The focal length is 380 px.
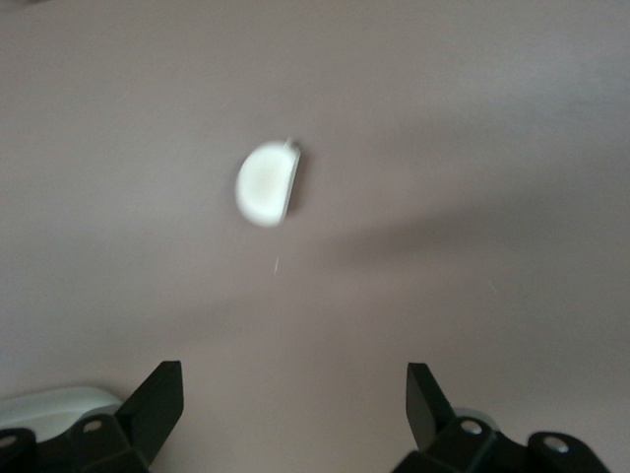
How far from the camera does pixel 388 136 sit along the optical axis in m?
0.323

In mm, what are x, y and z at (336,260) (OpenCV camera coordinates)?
(16, 18, 347)

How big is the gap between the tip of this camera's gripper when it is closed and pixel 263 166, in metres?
0.188

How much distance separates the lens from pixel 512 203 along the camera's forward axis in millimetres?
329

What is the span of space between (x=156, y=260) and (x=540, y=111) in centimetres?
36.2

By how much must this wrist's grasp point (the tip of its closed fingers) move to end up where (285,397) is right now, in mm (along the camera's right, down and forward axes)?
(-22, 93, 213)

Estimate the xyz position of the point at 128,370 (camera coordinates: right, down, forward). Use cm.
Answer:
(-19.1, 13.0, 38.1)

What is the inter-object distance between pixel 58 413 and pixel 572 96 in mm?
536

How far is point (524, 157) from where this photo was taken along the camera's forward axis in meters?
0.321

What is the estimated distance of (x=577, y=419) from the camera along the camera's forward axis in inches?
14.37

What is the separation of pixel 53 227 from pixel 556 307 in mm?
472

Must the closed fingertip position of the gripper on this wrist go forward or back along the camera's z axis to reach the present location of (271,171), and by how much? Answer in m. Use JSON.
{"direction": "forward", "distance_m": 0.139}

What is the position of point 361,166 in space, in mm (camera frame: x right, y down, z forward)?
(38, -64, 330)

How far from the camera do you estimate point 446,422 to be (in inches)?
4.48

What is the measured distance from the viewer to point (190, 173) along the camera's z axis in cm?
33.9

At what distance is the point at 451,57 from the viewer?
0.309 m

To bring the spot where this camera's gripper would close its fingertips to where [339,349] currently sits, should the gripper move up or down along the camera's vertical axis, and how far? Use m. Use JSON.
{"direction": "down", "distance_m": 0.041}

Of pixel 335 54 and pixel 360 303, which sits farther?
pixel 360 303

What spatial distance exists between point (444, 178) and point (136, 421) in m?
0.290

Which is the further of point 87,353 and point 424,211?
point 87,353

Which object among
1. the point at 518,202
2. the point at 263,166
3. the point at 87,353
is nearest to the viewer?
the point at 263,166

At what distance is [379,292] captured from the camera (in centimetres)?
35.1

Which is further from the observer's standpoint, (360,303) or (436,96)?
(360,303)

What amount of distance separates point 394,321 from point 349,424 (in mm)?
117

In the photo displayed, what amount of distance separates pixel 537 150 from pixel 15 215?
474mm

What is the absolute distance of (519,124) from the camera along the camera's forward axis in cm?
31.6

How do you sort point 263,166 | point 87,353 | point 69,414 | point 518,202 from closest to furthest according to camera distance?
point 263,166 → point 518,202 → point 69,414 → point 87,353
